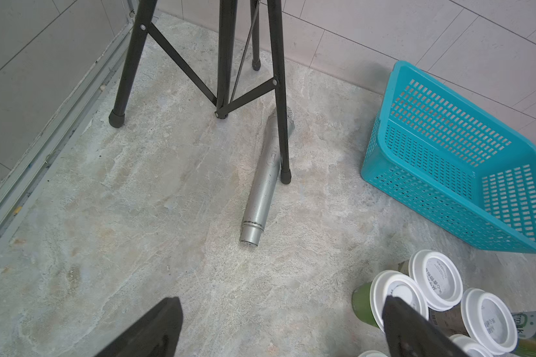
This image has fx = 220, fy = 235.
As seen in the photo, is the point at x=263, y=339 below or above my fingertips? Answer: below
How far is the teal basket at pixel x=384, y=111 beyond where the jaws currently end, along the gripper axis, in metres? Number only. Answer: 0.292
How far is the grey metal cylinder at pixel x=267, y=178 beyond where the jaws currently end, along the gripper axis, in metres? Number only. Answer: 0.226
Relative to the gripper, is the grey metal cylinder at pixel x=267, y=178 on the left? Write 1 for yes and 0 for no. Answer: 1
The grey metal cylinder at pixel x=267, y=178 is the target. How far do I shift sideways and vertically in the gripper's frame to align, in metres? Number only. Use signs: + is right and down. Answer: [-0.025, 0.058]
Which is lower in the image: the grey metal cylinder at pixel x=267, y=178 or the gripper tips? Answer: the gripper tips
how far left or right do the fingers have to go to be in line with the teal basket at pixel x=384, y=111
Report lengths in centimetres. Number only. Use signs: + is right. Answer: 16.1
